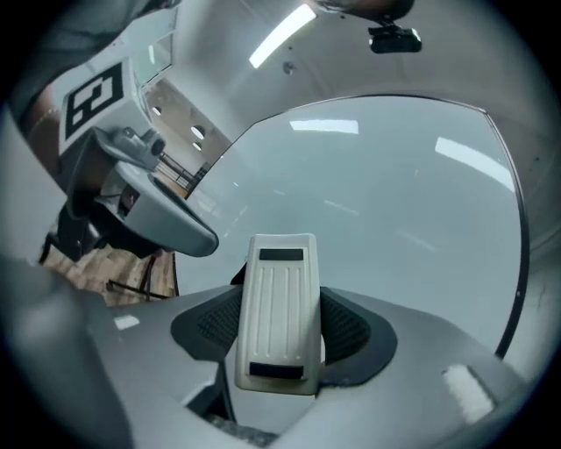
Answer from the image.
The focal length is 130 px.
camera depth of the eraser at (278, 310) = 7.6 centimetres
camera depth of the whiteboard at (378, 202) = 16.2 centimetres
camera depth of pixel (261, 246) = 9.8 centimetres
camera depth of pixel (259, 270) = 9.1 centimetres
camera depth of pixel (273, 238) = 10.0 centimetres
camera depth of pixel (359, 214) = 16.9 centimetres
